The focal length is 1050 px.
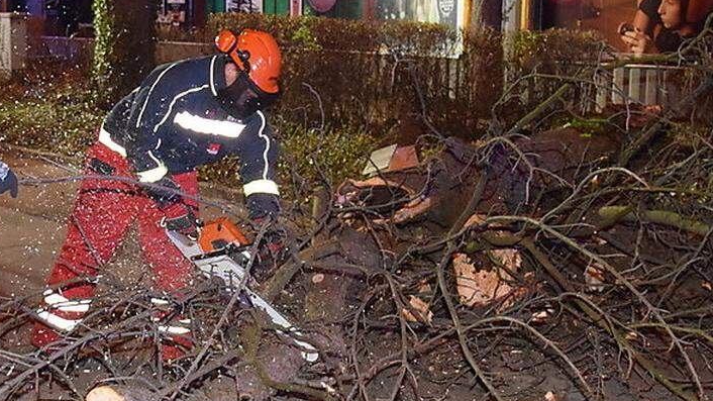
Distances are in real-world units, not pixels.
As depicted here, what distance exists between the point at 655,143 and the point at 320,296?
2.46 metres

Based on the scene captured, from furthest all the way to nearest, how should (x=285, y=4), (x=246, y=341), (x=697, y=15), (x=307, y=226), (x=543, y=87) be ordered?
(x=285, y=4) > (x=697, y=15) > (x=543, y=87) > (x=307, y=226) > (x=246, y=341)

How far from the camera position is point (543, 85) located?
29.7 ft

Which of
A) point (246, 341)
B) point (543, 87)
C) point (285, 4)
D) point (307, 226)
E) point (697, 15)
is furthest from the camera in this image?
point (285, 4)

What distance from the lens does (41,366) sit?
11.8 ft

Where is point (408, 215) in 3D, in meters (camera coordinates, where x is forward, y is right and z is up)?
(5.31, 0.26, -0.08)

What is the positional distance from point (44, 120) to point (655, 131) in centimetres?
974

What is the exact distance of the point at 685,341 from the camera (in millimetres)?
4552

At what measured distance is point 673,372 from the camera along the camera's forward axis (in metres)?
5.08

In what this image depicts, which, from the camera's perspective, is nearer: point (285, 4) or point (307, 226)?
point (307, 226)

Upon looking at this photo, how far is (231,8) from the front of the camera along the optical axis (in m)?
20.3

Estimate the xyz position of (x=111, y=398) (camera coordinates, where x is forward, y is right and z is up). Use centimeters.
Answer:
(370, -86, -69)

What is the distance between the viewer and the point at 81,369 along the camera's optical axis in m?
5.04

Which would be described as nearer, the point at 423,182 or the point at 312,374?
the point at 312,374

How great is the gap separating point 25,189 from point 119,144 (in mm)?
4861

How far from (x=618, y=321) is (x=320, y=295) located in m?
1.28

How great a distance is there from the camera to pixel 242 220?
4577 mm

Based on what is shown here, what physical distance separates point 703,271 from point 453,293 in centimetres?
125

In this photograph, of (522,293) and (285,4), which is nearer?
(522,293)

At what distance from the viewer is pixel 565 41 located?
990 cm

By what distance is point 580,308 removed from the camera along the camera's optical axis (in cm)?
488

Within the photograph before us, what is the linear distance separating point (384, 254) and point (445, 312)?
0.57 m

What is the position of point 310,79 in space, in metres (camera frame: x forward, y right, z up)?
(10.85, -0.48, 1.26)
